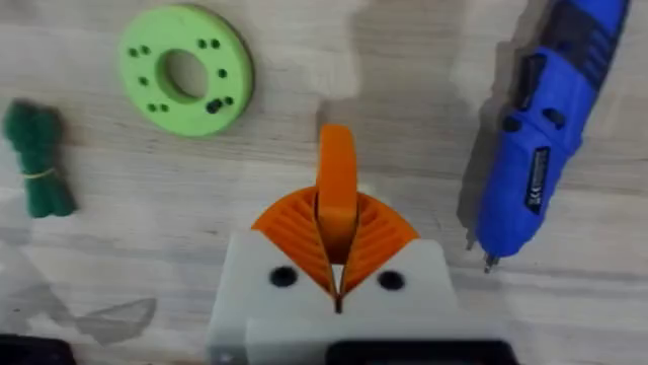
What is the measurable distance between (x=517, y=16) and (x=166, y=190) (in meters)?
0.300

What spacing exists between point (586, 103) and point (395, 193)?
0.145 m

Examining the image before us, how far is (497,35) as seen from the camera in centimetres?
25.0

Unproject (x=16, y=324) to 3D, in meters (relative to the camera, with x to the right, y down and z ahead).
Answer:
(-0.345, 0.164, 0.410)

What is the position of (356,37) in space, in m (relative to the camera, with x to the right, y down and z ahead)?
(0.019, -0.096, 0.255)

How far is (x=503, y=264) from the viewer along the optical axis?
0.338m

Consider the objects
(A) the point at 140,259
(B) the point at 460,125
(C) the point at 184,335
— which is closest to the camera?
(B) the point at 460,125

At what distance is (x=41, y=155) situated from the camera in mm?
290

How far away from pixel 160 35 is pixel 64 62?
3.58 inches

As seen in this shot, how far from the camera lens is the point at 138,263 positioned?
0.361 meters

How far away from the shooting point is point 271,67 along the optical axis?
0.877 ft

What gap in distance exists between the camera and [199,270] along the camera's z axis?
360mm

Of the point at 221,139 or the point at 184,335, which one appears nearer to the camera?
the point at 221,139

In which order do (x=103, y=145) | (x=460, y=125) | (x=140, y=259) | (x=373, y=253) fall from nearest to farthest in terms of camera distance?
(x=373, y=253)
(x=460, y=125)
(x=103, y=145)
(x=140, y=259)

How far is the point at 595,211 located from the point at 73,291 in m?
0.500

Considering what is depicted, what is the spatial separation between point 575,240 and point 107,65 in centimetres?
40.5

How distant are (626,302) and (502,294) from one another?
0.378 feet

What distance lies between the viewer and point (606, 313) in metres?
0.356

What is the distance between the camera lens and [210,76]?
0.253 metres

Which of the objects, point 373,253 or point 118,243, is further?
point 118,243

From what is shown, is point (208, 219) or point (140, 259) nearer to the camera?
point (208, 219)

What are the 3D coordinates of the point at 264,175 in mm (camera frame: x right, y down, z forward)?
(-53, -1, 309)

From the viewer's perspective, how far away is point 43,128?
0.283m
